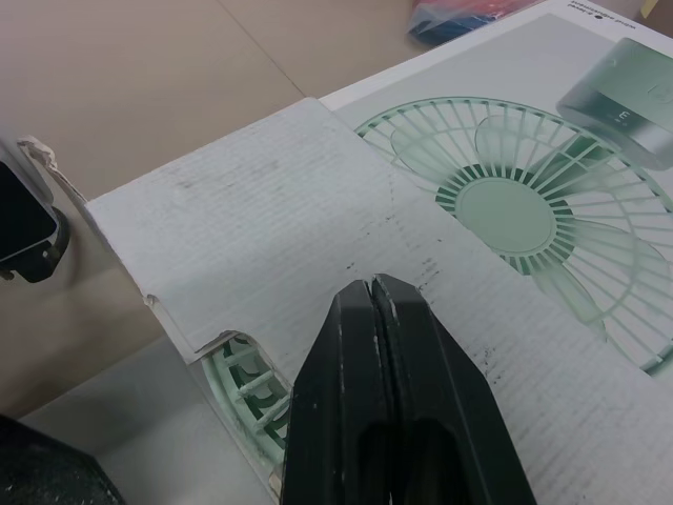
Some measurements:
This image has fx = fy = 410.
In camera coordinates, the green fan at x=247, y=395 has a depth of 9.7 centimetres.
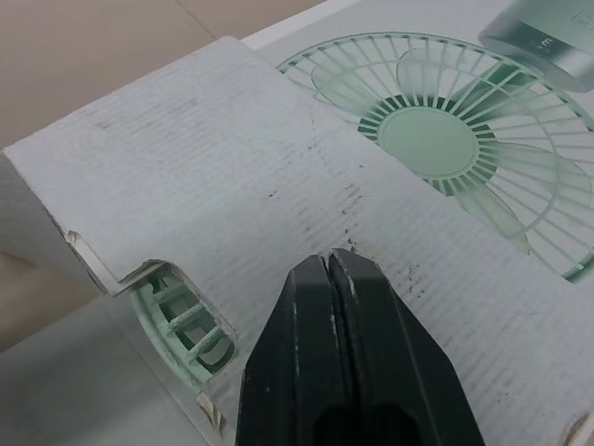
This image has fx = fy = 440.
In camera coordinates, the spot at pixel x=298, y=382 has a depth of 6.2 centimetres.
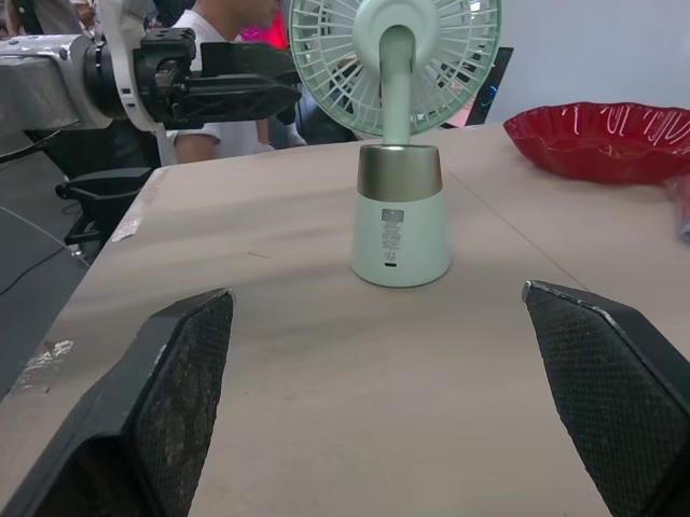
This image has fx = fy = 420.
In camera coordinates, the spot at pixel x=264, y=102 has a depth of 25.6 centimetres.
